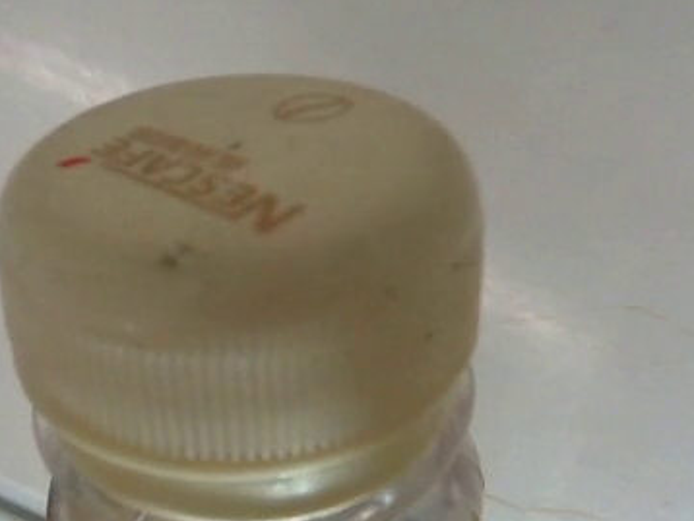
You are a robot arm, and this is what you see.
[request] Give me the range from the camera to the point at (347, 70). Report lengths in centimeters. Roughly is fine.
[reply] It's 16 centimeters away.
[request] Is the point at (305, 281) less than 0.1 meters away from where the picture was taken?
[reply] yes
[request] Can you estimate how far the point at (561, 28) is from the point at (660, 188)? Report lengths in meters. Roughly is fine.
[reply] Roughly 0.04 meters.
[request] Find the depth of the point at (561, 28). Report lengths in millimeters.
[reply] Roughly 150 millimeters from the viewpoint.
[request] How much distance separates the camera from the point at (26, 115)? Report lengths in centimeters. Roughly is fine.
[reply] The point at (26, 115) sits about 17 centimeters away.
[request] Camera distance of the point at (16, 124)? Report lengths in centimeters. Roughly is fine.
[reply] Close to 17 centimeters.
